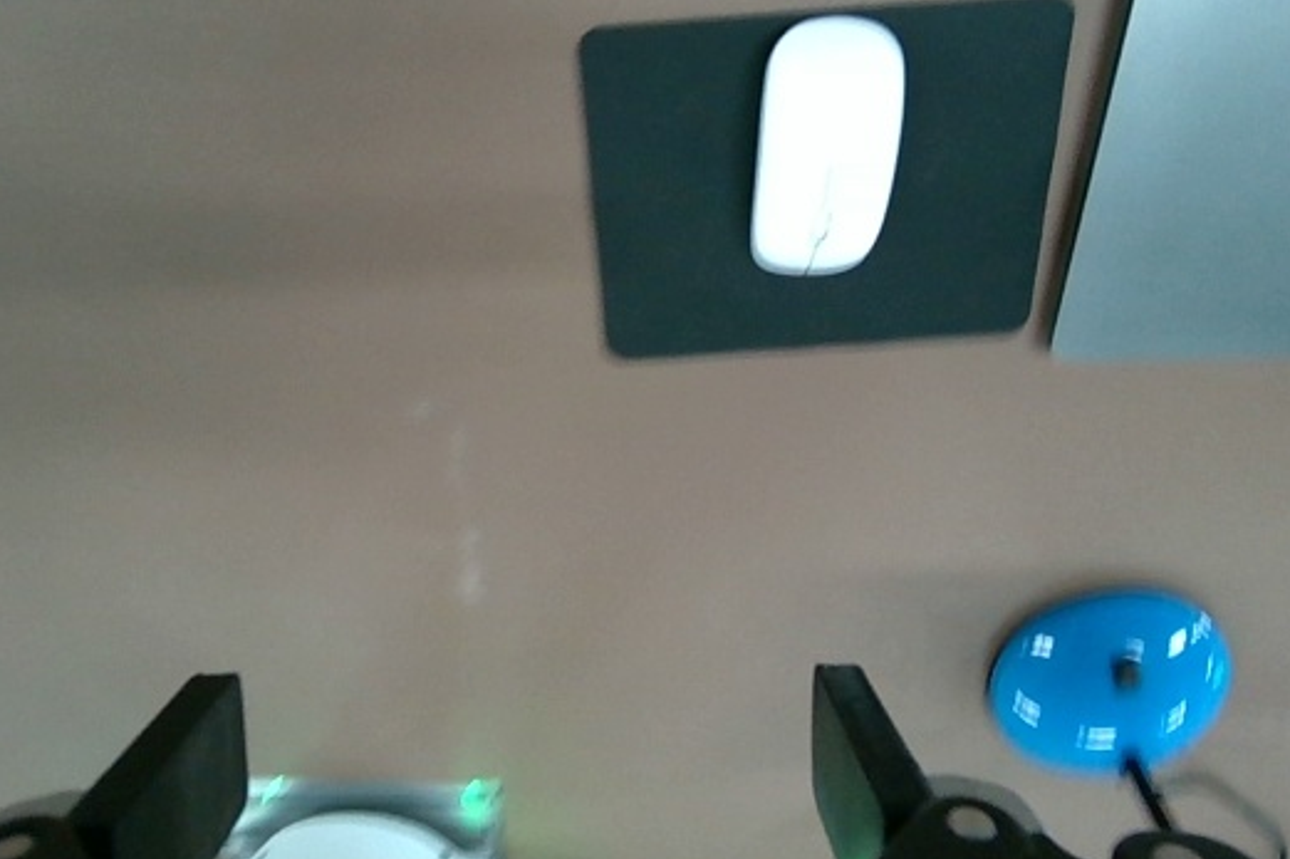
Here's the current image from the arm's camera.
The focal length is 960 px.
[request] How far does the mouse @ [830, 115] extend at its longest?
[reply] Measured along its longest side, the mouse @ [830, 115] is about 11.5 cm.
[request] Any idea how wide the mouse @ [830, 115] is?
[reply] In reality, the mouse @ [830, 115] is 6.1 cm wide.
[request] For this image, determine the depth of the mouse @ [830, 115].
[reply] Seen from the camera, the mouse @ [830, 115] lies at a depth of 40.3 cm.
